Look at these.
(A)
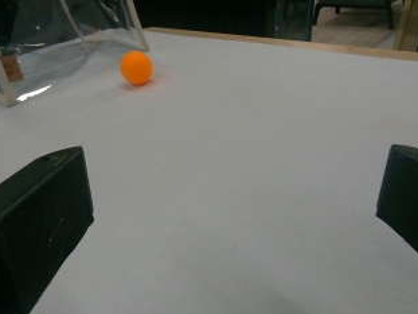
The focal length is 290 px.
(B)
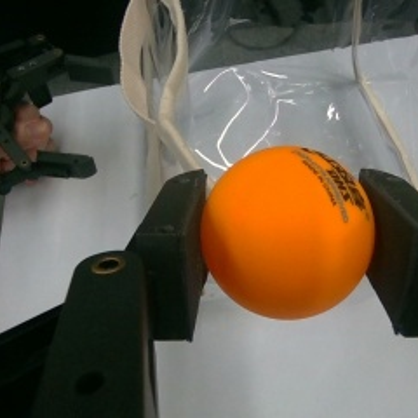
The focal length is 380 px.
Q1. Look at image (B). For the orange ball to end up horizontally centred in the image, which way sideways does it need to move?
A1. Left

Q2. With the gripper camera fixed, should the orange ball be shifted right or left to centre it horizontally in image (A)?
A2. Right

